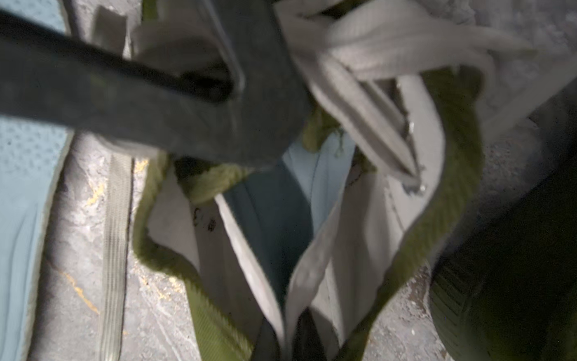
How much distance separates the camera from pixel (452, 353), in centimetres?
15.4 centimetres

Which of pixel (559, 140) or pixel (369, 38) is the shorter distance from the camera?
pixel (369, 38)

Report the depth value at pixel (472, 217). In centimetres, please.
16.0 centimetres

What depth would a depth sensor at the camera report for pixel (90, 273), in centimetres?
16.3 centimetres

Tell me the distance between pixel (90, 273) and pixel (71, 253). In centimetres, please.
1.5 centimetres

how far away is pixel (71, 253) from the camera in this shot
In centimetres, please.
16.1 centimetres

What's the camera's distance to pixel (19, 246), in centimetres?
15.8 centimetres

